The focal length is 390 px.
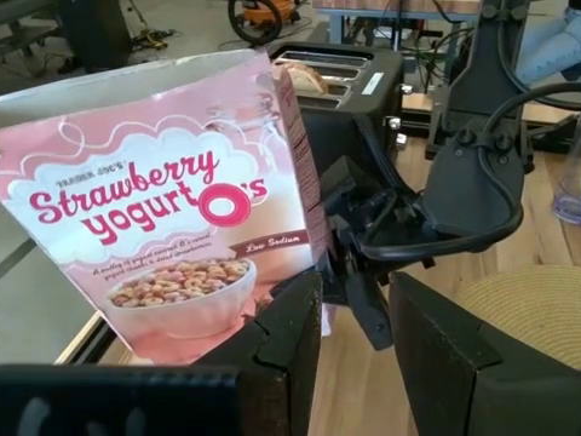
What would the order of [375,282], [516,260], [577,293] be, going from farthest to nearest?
[516,260] → [577,293] → [375,282]

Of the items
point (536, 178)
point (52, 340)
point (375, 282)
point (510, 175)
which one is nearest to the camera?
point (510, 175)

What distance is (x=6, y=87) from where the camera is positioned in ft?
10.777

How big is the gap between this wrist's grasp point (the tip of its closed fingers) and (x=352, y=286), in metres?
0.178

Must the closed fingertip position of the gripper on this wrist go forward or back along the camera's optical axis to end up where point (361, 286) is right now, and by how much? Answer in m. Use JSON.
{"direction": "forward", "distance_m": 0.172}

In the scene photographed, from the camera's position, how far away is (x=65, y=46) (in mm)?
3729

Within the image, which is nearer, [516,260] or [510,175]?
[510,175]

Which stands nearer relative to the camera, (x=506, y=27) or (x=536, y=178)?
(x=506, y=27)

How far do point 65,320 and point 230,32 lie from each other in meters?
3.196

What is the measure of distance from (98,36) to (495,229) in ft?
12.585

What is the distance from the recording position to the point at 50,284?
1690mm

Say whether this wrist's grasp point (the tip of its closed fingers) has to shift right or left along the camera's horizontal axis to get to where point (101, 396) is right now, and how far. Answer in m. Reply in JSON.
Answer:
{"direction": "left", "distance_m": 0.037}

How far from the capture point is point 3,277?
68.65 inches

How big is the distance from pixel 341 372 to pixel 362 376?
0.021 metres

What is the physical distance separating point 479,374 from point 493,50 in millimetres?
344

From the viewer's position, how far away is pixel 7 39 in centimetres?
333.0

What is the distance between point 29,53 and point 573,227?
4304 mm

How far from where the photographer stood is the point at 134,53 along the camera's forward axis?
366.9 centimetres

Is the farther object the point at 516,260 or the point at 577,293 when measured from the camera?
the point at 516,260

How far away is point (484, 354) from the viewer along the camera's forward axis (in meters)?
0.060

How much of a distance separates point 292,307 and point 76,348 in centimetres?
42.6

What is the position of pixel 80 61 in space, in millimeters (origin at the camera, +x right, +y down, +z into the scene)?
(-1829, -1374, 3591)

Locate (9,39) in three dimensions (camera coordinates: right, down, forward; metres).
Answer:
(-2.244, -1.431, 3.335)

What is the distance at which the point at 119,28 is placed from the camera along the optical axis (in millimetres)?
3541

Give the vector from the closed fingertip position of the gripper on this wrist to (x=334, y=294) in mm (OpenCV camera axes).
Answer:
(18, 45, 219)

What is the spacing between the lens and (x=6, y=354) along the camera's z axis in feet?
4.769

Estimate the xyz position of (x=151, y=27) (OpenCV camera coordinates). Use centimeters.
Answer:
(-139.4, -193.5, 410.2)
